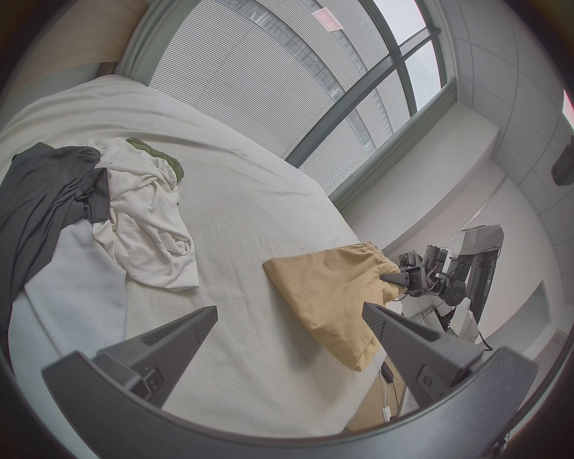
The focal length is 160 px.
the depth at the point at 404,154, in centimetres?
around 160.6 centimetres

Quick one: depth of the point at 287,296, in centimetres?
around 27.5 centimetres

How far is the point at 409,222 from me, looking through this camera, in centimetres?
around 158.0 centimetres

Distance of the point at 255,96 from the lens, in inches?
around 36.1 inches

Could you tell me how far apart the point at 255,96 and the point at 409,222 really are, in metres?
around 2.057 metres

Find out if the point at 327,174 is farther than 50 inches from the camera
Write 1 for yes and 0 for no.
1

